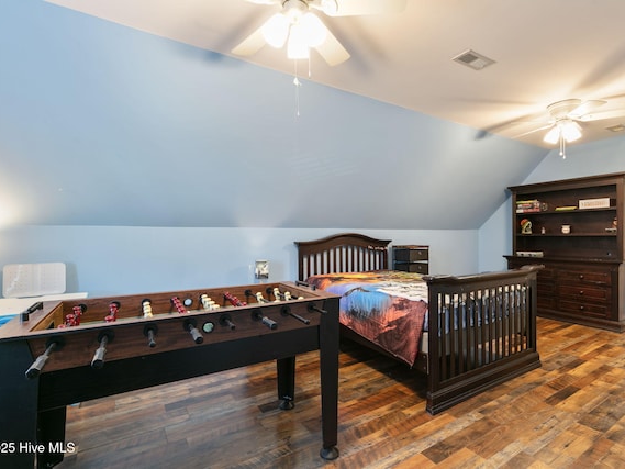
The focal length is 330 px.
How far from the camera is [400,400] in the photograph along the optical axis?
93.7 inches

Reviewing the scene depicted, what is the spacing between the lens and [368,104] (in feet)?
10.2

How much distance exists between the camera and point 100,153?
269 cm

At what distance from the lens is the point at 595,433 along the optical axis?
1917mm

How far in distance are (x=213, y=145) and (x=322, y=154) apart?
1.08m

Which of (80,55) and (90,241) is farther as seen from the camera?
(90,241)

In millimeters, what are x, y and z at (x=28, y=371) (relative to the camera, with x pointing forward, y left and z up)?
(1112, 925, -448)

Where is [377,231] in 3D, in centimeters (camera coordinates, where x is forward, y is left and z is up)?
(474, -95, 5)

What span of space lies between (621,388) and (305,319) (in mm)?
2637

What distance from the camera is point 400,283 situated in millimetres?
3192

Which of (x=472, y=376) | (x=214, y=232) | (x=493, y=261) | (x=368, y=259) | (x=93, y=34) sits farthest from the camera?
(x=493, y=261)

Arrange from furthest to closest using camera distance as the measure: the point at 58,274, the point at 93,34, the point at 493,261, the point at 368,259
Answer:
the point at 493,261, the point at 368,259, the point at 58,274, the point at 93,34

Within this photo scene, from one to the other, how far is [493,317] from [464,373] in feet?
1.78

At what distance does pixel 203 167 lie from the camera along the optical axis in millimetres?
3076

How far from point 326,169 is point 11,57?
252cm

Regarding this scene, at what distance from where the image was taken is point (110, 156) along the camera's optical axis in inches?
107

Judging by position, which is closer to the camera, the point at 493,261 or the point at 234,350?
the point at 234,350

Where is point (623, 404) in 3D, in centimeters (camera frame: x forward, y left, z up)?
(221, -219, -120)

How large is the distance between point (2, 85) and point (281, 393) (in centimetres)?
274

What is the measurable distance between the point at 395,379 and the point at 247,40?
2.67m

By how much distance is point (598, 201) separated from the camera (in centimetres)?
418

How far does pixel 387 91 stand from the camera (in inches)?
114

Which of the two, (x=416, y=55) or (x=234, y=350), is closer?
(x=234, y=350)
